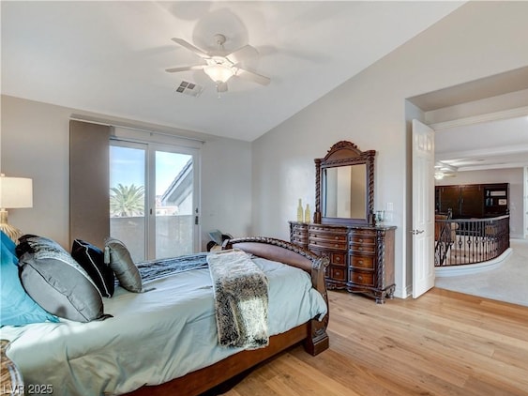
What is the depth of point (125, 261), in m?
1.91
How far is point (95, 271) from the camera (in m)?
1.83
